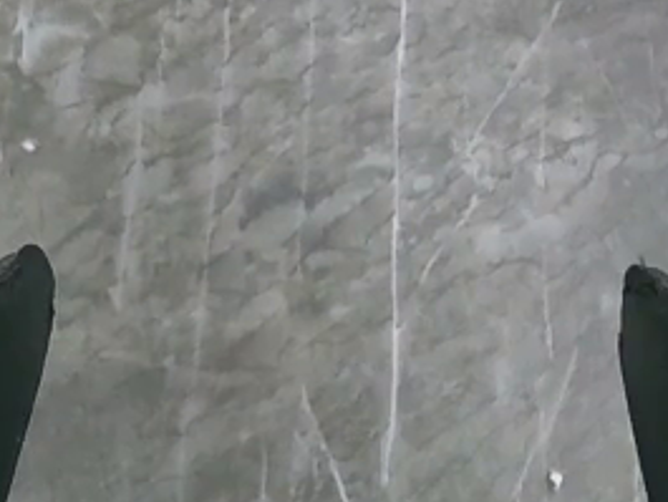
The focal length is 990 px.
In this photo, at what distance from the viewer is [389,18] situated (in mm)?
389

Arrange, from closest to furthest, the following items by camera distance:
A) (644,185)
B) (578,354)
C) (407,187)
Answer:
(407,187) → (578,354) → (644,185)

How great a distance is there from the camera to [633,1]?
1.510 ft

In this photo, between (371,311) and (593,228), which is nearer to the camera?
(371,311)

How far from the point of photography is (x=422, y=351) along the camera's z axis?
0.383 metres

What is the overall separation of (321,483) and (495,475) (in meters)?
0.078

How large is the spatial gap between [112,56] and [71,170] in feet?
0.137

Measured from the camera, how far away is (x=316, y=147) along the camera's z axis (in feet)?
1.209

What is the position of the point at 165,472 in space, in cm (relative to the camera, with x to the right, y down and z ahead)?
(-5.5, 7.2, 33.0)

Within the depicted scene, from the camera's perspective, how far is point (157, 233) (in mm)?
335

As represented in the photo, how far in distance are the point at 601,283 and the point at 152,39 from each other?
0.220m

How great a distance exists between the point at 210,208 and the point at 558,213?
16.0 cm

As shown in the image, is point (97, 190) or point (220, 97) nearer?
point (97, 190)

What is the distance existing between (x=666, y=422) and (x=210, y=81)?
0.830ft

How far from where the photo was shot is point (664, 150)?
1.507 feet

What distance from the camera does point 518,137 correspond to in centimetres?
41.6

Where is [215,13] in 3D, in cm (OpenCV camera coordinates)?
(-4.3, -8.6, 35.3)

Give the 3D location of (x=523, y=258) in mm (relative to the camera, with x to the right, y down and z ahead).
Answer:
(79, 3, 411)

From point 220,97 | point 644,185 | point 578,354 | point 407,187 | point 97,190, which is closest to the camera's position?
point 97,190

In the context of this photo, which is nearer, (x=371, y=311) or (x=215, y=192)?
(x=215, y=192)

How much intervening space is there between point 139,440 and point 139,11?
0.473 feet

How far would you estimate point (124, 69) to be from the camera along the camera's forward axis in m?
0.335

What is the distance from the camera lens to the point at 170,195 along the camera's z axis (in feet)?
1.112
